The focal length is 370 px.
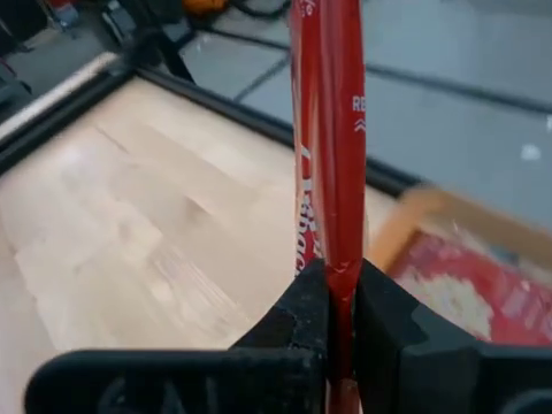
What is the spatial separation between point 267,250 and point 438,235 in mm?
154

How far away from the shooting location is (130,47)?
0.628 meters

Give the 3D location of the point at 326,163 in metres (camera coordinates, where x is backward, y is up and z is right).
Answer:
(-0.083, 0.010, 0.011)

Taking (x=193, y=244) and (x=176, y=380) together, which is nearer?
(x=176, y=380)

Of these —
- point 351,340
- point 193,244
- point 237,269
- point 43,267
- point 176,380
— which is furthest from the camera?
point 43,267

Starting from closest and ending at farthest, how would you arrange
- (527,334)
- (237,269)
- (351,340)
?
(351,340)
(527,334)
(237,269)

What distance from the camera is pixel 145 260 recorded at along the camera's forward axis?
37.3cm

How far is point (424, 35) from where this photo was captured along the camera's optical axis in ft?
5.922

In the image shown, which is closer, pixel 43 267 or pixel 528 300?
pixel 528 300

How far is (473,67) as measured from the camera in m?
1.562

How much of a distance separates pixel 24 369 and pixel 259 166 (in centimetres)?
28.8

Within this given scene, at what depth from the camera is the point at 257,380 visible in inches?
1.39

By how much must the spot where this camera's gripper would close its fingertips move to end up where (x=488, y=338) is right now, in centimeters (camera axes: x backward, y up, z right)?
(-6.5, -4.4, 8.7)

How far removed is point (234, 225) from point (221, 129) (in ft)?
0.511

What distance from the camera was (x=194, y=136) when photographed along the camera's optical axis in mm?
474

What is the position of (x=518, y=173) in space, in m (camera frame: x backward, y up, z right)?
(-1.197, 0.113, 0.805)

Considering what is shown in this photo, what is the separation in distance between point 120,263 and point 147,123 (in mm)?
232

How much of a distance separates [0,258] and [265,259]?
0.348 meters

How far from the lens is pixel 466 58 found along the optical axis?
5.285 feet

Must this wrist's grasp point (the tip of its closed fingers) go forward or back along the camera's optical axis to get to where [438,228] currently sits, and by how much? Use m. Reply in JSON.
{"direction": "forward", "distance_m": 0.112}

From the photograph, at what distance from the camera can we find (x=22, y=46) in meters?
3.165

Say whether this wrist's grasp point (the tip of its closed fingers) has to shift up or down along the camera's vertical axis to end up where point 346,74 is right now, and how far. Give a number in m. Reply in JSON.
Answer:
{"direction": "up", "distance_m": 0.048}

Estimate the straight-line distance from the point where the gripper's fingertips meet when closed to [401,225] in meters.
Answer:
0.135

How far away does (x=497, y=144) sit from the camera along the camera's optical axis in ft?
4.228

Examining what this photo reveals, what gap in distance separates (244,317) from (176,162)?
231mm

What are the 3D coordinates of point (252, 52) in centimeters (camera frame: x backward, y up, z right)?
(-225.9, 93.4, -14.0)

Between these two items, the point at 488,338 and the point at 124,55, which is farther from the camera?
the point at 124,55
